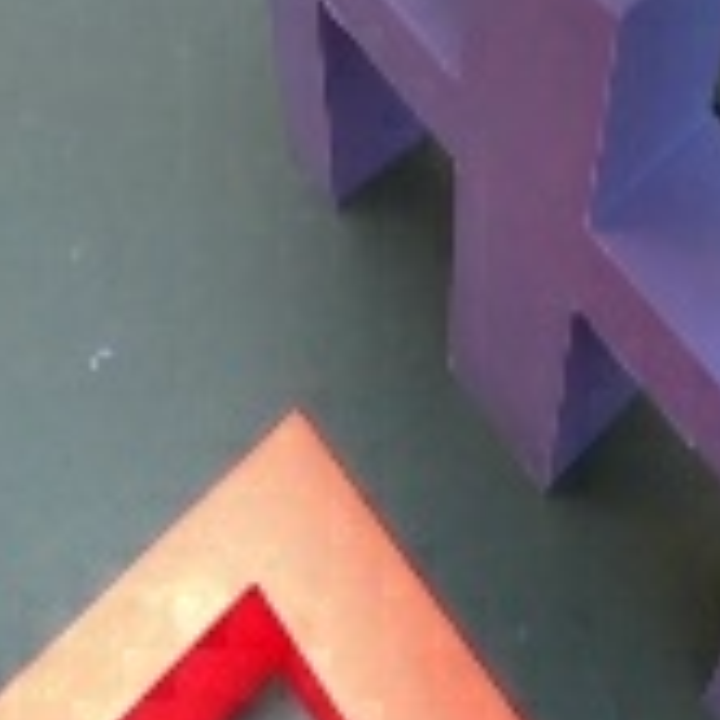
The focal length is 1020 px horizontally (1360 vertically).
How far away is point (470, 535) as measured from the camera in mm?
208

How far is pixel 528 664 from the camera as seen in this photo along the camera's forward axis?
197 mm

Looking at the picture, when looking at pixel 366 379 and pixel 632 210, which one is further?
pixel 366 379

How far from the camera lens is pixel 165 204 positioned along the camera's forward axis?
0.809 ft

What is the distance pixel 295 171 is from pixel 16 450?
7.7 cm

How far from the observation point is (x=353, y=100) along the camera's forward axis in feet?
0.739

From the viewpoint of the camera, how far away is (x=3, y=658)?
0.206 metres

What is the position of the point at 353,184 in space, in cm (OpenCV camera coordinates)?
(-0.1, -3.2, 24.3)

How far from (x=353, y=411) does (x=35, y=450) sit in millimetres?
65

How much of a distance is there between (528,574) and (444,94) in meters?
0.076

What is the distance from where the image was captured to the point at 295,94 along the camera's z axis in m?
0.232

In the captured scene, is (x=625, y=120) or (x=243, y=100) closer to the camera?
(x=625, y=120)

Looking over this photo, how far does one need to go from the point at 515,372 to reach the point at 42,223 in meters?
0.117

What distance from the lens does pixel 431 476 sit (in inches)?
8.42

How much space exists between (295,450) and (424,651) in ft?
0.118

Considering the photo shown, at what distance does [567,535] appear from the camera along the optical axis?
0.678 feet

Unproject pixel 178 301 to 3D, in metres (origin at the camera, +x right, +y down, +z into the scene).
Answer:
(-0.040, -0.010, 0.235)

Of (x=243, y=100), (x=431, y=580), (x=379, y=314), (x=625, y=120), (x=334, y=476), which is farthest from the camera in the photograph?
(x=243, y=100)

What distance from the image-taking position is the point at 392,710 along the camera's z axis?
16.5 centimetres

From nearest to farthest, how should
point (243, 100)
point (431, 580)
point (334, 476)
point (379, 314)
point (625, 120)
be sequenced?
point (625, 120), point (334, 476), point (431, 580), point (379, 314), point (243, 100)

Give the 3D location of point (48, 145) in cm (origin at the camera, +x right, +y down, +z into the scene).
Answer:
(-7.4, -3.9, 25.6)

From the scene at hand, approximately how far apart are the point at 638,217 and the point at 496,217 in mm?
30
